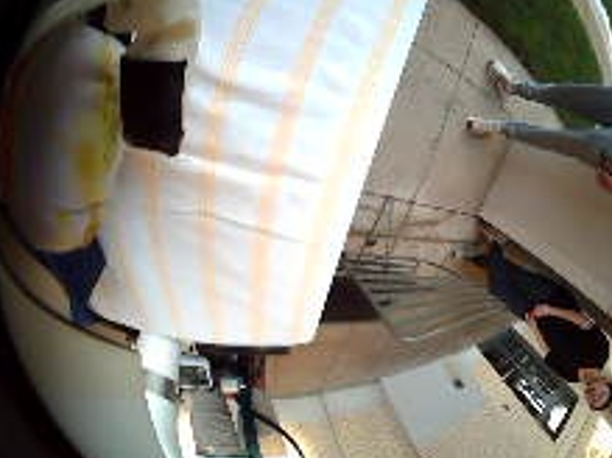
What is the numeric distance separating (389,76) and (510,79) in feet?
4.425

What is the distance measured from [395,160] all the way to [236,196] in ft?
3.170

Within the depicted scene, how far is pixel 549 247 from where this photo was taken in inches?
27.26

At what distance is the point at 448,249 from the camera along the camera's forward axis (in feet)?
4.496

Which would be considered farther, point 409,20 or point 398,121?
point 398,121

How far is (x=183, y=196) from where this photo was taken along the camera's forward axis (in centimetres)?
21.0

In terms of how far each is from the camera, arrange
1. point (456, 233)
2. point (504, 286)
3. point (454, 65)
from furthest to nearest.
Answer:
point (456, 233) > point (504, 286) > point (454, 65)

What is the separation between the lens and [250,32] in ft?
0.443

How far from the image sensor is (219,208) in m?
0.221

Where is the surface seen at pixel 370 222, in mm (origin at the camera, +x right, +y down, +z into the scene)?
(358, -33, 1156)

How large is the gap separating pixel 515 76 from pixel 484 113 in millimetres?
432

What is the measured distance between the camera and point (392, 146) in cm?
92.6

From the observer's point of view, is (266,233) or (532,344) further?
(532,344)

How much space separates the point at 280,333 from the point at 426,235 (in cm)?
124.7

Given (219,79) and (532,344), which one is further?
(532,344)

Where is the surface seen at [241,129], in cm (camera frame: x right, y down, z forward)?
(-6.3, -8.7, 18.3)

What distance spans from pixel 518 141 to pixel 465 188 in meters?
0.491

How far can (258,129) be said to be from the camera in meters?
0.184

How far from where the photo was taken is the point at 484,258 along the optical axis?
1275 millimetres

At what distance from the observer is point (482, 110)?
817 millimetres

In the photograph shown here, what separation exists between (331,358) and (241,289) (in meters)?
2.070

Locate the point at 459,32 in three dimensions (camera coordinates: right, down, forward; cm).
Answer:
(73.2, -102.6, 57.7)

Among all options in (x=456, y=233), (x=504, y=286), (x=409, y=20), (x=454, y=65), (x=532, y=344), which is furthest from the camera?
(x=532, y=344)
